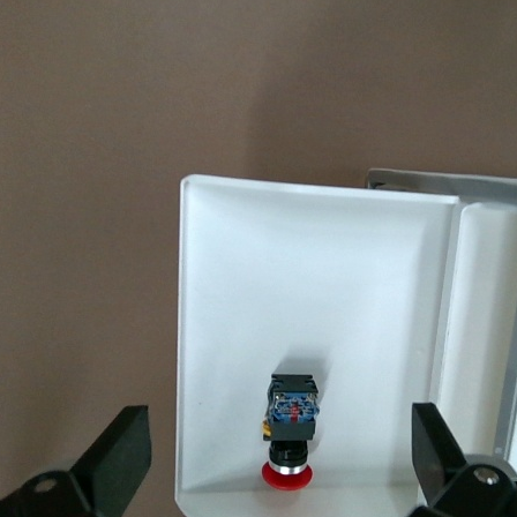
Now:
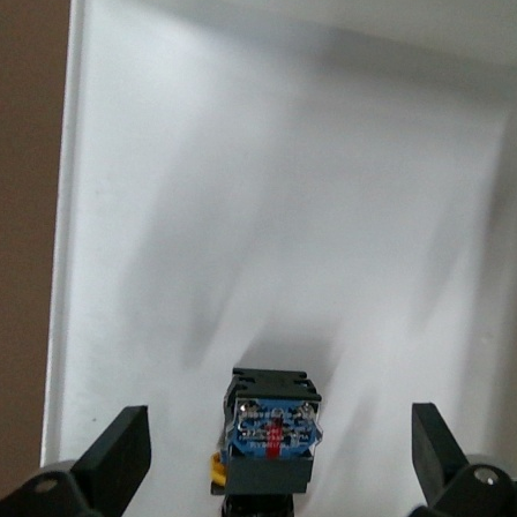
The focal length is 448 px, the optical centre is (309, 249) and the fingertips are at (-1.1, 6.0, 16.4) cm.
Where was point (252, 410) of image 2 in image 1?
[282, 398]
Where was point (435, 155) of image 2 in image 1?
[381, 254]
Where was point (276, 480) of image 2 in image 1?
[296, 433]
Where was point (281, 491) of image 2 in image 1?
[299, 438]
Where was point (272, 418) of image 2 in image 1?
[293, 402]
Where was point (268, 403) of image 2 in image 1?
[290, 394]
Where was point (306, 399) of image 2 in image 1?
[310, 392]
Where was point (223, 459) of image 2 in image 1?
[268, 423]
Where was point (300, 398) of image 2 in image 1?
[307, 391]
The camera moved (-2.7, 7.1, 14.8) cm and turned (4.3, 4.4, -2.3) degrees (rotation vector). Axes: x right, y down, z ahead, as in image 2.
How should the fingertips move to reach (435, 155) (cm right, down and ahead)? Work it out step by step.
In image 1: (381, 254)
Lens distortion: small
With the camera's turn undone = (381, 254) rotated by (-4.3, -4.4, 2.3) degrees = (345, 290)
Parallax in y = 290 - 155 = 135 px
Pixels from centre = 290 - 249 = 41 px
Depth = (focal length * move down - pixels from centre * move ahead) / parallax = (448 * 7.1 - 41 * 14.8) / 135 = (3180.8 - 606.8) / 135 = 2574 / 135 = 19.1 cm
Right of the camera = (x - centre x) * depth / focal length = (435 - 309) * 19.1 / 448 = 5.4 cm
Down from the camera = (y - centre y) * depth / focal length = (155 - 249) * 19.1 / 448 = -4.0 cm
Offset = (right, down, depth) - fingertips = (5.4, -4.0, 19.1) - (-1.1, 6.0, 16.4) = (6.5, -10.0, 2.7) cm
If I closed now, would that point be between the fingertips? no
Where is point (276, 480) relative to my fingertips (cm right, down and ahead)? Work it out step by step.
In image 1: (296, 433)
Lens distortion: small, but the shift is too small to rely on once the turn is undone
Depth ~ 17.0 cm
Right of the camera = (x - centre x) * depth / focal length = (276 - 309) * 17.0 / 448 = -1.3 cm
Down from the camera = (y - centre y) * depth / focal length = (480 - 249) * 17.0 / 448 = 8.8 cm
Offset = (right, down, depth) - fingertips = (-1.3, 8.8, 17.0) - (-1.1, 6.0, 16.4) = (-0.2, 2.8, 0.6) cm
If I closed now, would that point be between the fingertips? no
